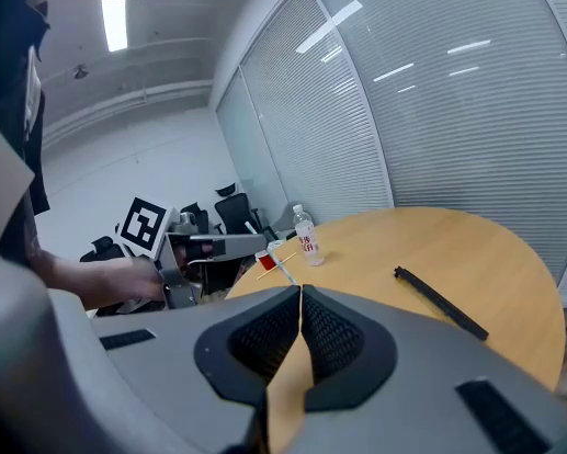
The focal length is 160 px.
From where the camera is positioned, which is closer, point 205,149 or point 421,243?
point 421,243

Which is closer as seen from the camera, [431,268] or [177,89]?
[431,268]

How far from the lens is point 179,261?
0.200 m

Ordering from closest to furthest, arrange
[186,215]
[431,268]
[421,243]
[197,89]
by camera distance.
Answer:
[186,215] → [431,268] → [421,243] → [197,89]

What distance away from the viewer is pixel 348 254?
1.856 feet

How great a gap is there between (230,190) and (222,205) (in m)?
0.302

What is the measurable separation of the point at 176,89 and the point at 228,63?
929 millimetres

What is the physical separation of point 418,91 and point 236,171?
2554mm

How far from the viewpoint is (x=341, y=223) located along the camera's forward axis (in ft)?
2.734

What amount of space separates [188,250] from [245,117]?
196.3 centimetres

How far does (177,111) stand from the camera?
2.037 m

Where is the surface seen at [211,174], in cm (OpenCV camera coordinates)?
(-115.5, -79.5, 245.7)

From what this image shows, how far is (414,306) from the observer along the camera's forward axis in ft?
0.928

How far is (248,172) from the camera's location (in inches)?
87.64

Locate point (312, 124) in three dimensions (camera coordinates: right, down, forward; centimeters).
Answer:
(19.3, -73.5, 103.9)

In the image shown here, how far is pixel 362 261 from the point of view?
1.641ft

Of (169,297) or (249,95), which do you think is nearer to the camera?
(169,297)

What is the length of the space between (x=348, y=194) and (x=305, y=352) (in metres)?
1.027

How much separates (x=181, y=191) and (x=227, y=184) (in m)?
0.719

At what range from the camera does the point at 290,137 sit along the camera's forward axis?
50.26 inches

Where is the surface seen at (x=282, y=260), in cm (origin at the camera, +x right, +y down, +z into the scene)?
(-0.6, 14.5, 71.7)

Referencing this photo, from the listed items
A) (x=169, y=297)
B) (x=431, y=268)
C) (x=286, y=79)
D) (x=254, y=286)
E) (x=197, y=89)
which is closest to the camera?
(x=169, y=297)

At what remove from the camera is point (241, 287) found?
631 millimetres
